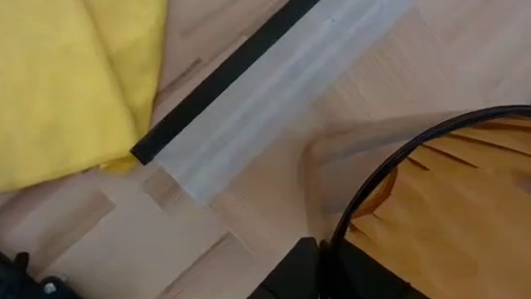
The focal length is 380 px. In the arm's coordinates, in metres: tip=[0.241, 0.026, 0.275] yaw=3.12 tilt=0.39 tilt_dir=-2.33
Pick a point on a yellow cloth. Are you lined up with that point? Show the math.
Yellow cloth: at (35, 48)
Where the gripper would land: (246, 208)
Error right in the picture ~ -0.162 m
Error up in the picture ~ 0.130 m
Picture right, in the arm's axes = (cos(yaw), sin(yaw)) = (cos(3.12), sin(3.12)) = (-1.000, 0.022)
Picture up, in the arm's axes = (-sin(yaw), cos(yaw)) = (-0.022, -1.000)
Move = error right * picture right + error up * picture up = -0.162 * (-1.000, 0.022) + 0.130 * (-0.022, -1.000) = (0.159, -0.134) m
New position = tip + move = (0.241, 0.026) + (0.159, -0.134) = (0.400, -0.108) m
Length of the move = sqrt(0.159**2 + (-0.134)**2) = 0.208 m
Lined up (within 0.02 m)? 0.208 >= 0.02, so no
